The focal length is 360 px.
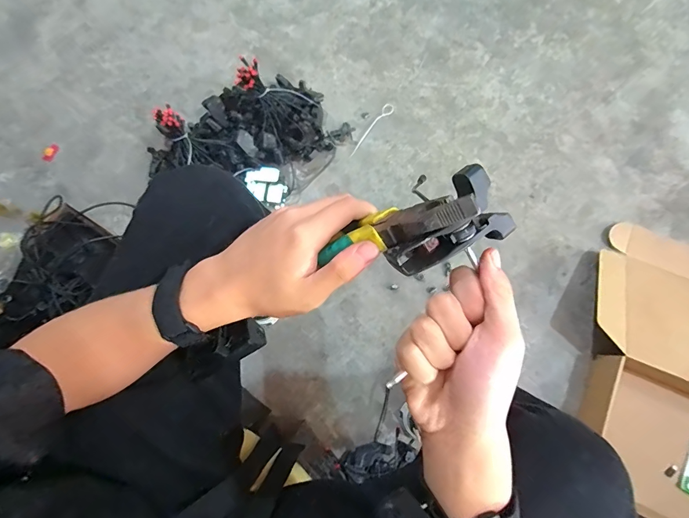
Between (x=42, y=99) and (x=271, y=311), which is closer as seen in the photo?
(x=271, y=311)

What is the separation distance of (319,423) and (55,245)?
0.698 metres

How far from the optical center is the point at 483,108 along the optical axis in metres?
0.961

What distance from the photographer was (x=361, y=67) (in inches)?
39.61

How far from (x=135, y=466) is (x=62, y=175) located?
0.921m

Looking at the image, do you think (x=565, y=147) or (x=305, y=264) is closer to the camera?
(x=305, y=264)

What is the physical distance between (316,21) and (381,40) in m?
0.200

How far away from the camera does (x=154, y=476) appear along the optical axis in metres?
0.364

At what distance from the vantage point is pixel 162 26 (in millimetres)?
1068

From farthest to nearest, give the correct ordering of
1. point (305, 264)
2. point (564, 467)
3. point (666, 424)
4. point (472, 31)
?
point (472, 31) > point (666, 424) > point (564, 467) > point (305, 264)

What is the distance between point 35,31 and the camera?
1041 millimetres

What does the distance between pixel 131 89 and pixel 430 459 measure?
3.822 ft

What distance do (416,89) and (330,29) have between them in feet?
1.018

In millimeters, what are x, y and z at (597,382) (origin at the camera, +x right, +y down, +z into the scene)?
(536, 262, 768)

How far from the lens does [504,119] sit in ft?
3.113

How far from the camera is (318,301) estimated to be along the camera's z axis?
0.832 feet

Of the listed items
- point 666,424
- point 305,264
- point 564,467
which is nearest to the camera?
point 305,264

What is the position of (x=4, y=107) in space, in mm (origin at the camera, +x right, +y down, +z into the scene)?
(-950, -422, 1012)

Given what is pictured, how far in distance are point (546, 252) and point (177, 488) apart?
33.82 inches

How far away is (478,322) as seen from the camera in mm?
225

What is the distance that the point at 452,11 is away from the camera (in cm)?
104.2

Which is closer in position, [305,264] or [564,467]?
[305,264]

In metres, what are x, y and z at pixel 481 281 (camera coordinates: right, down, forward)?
(0.086, 0.014, 0.227)
